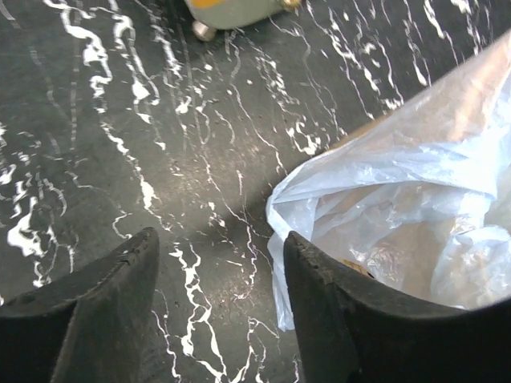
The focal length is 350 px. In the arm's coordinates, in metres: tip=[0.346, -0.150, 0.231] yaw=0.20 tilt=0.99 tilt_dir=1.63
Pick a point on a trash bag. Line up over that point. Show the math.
Trash bag: pixel (433, 203)
Where the gripper would land: (177, 231)
Offset right in the picture: about 0.090 m
Offset up in the picture: about 0.014 m
Picture right, in the arm's axes = (cos(yaw), sin(yaw)) = (cos(0.20), sin(0.20)) = (0.980, 0.199)
Picture up, in the arm's axes = (-sin(yaw), cos(yaw)) = (-0.199, 0.980)
Move = offset right * picture right + offset up * picture up = 0.090 * (0.980, 0.199) + 0.014 * (-0.199, 0.980) = (0.085, 0.032) m
Goal = tip + move = (0.346, -0.150) + (0.085, 0.032) = (0.431, -0.118) m
Distance to move = sqrt(0.085^2 + 0.032^2) = 0.091 m
Lined up already (within 0.02 m)? 0.091 >= 0.02, so no
